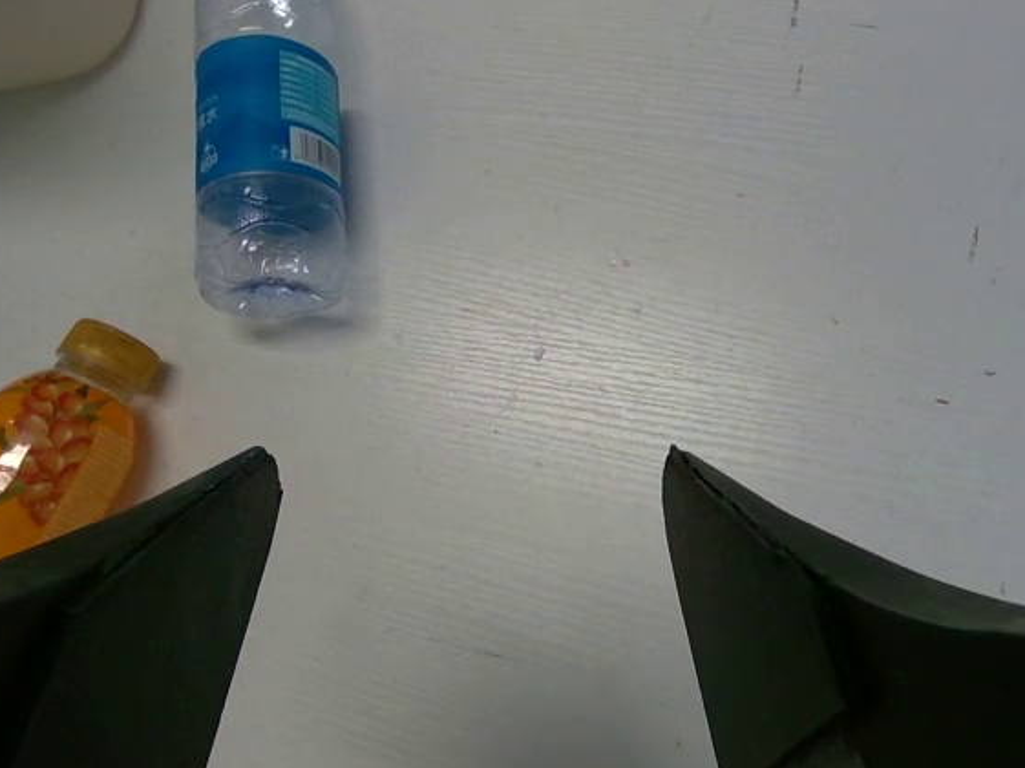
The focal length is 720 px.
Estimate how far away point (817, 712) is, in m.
0.077
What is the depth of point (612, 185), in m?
0.327
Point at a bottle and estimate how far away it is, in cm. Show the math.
Position in the image: (269, 262)
Edge pixels: (198, 128), (338, 128)
Span in pixels = 338 − 198 = 140 px
True span ≈ 5.9 cm
Depth = focal length × true span ÷ span in pixels = 720 × 5.9 ÷ 140 = 30.3 cm
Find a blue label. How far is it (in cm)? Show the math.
Position in the image: (269, 92)
Edge pixels: (198, 113), (338, 113)
Span in pixels = 338 − 198 = 140 px
True span ≈ 5.9 cm
Depth = focal length × true span ÷ span in pixels = 720 × 5.9 ÷ 140 = 30.3 cm
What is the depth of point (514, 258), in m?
0.328
